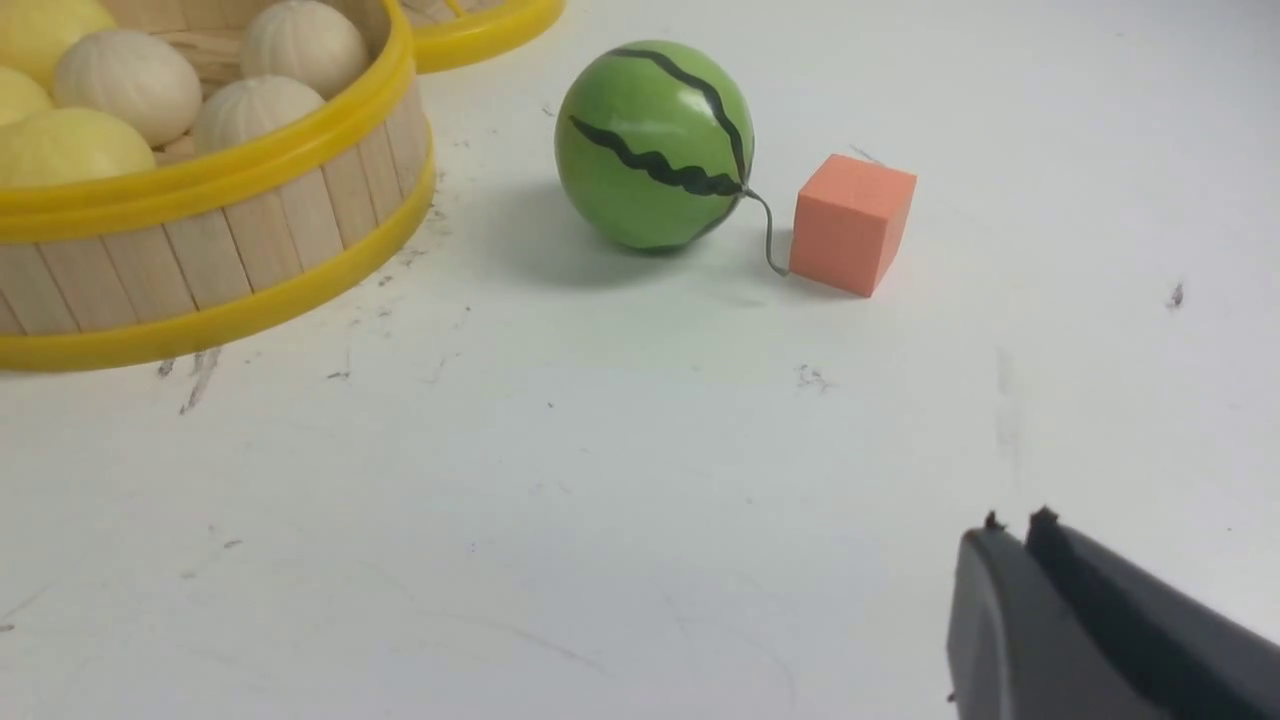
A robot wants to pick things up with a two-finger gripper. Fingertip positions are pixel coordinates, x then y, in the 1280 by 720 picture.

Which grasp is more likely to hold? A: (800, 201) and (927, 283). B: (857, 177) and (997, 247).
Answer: A

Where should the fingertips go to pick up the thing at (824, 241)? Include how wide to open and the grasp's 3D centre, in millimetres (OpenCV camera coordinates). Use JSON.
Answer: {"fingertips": [[779, 225], [920, 268]], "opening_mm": 58, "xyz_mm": [73, -51, 352]}

